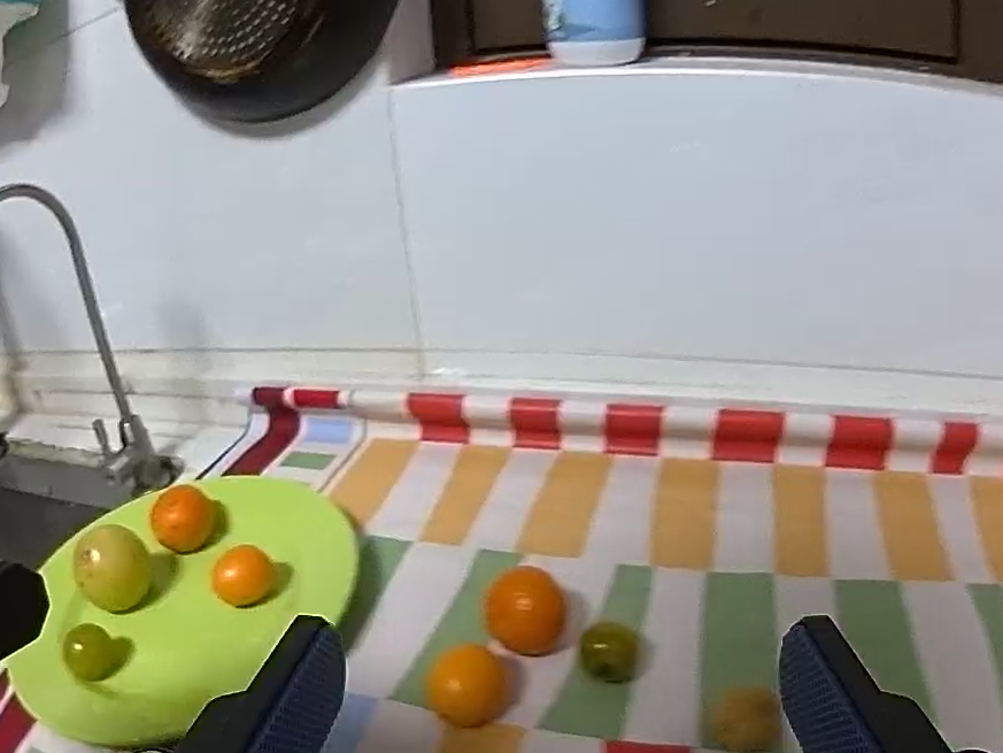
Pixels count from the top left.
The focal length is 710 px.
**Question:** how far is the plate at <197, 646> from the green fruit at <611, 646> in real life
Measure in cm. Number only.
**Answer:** 21.5

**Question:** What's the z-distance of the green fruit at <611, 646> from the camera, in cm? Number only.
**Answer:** 29.9

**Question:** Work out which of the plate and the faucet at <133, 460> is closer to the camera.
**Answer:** plate

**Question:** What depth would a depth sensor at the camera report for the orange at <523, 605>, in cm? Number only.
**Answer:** 31.0

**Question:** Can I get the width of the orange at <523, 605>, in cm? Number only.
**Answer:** 3.7

